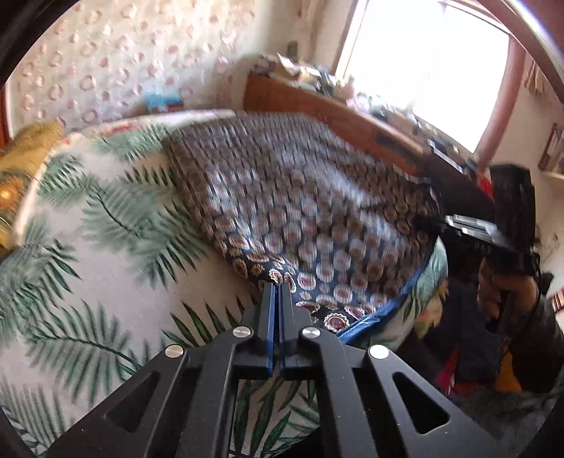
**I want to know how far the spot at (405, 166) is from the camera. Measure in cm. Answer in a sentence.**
The spot at (405, 166) appears at a camera distance of 105.0 centimetres.

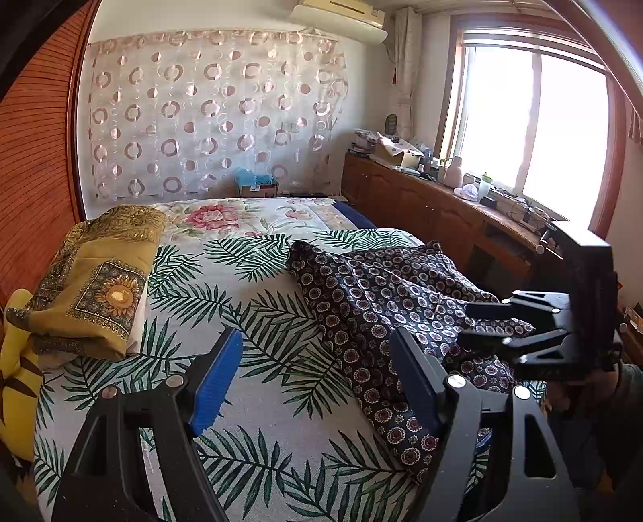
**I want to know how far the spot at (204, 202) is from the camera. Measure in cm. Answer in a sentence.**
The spot at (204, 202) appears at a camera distance of 126.0 centimetres.

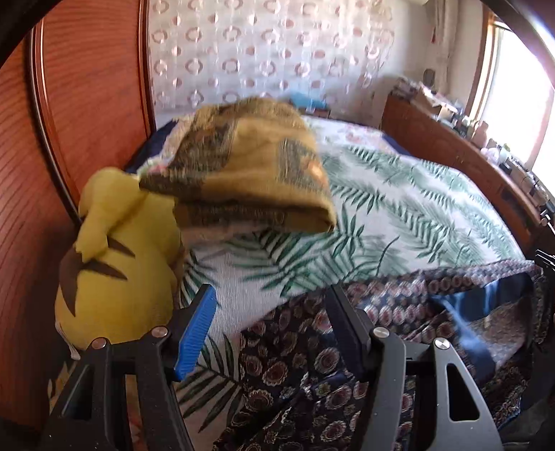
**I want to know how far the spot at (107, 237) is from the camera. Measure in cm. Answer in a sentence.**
The spot at (107, 237) appears at a camera distance of 28.4 centimetres.

